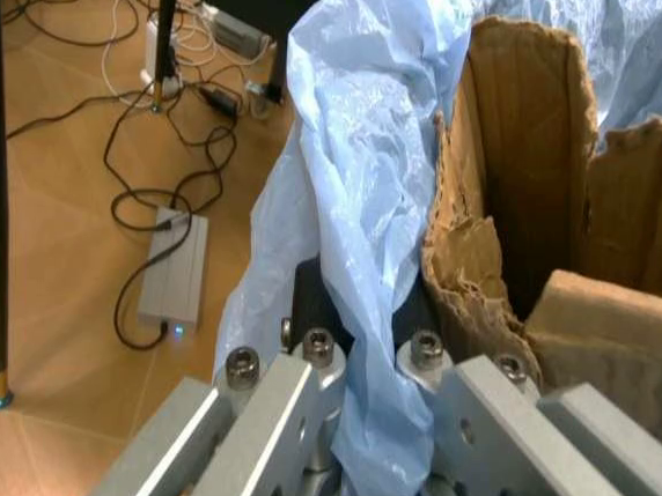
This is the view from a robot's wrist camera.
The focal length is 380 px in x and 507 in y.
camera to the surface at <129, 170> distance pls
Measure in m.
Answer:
1.048 metres
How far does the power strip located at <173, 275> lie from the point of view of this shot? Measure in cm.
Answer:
91.0 centimetres
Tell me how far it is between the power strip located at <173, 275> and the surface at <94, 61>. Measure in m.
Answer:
0.692 metres
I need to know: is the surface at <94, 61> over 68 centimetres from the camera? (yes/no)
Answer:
Yes
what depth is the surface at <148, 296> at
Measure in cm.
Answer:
86.0 centimetres
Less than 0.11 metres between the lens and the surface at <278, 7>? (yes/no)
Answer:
No
